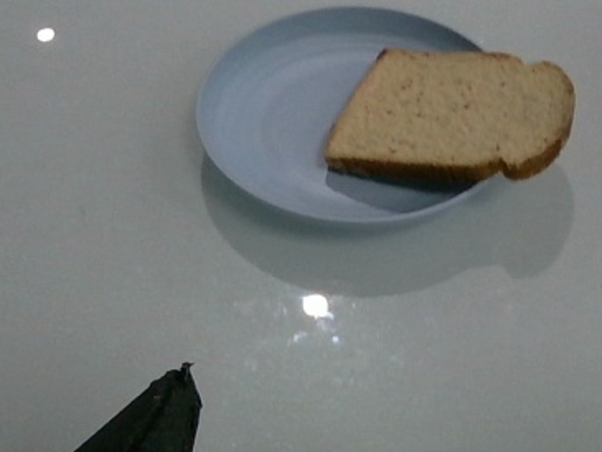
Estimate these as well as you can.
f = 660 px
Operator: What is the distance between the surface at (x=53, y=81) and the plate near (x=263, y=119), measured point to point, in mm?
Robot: 155 mm
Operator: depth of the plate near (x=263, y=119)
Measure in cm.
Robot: 42.7 cm
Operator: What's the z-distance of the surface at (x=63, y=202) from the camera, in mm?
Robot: 403 mm
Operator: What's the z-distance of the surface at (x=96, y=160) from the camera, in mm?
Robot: 422 mm
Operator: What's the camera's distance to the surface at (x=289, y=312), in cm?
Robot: 34.4 cm
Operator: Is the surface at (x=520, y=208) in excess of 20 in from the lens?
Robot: No
